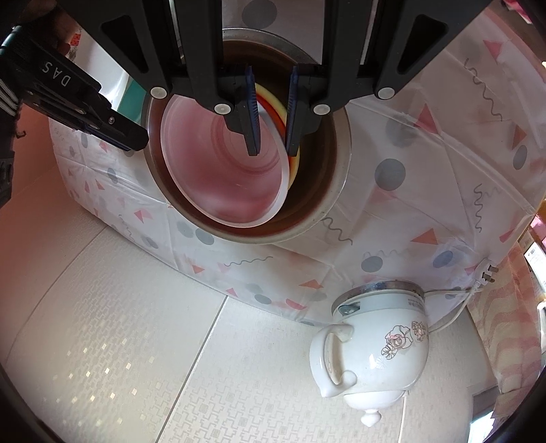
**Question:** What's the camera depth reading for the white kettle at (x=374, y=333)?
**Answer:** 0.190 m

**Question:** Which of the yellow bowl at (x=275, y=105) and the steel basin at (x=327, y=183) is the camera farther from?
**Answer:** the steel basin

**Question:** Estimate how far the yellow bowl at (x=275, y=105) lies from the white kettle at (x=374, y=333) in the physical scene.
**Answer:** 0.250 m

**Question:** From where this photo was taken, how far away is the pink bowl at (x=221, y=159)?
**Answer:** 0.187 m

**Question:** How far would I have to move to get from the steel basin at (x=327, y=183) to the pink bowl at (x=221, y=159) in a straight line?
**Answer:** 0.101 m

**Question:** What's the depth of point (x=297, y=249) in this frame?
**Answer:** 0.247 m

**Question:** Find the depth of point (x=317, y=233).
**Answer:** 0.227 m

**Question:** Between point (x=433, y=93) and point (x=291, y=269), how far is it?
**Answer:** 0.258 m

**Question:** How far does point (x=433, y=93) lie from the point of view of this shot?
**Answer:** 0.117 m

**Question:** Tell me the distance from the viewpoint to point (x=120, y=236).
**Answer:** 0.423 m

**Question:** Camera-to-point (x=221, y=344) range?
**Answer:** 0.290 m

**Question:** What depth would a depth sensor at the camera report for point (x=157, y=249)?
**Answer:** 0.353 m

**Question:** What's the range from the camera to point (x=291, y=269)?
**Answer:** 0.270 m

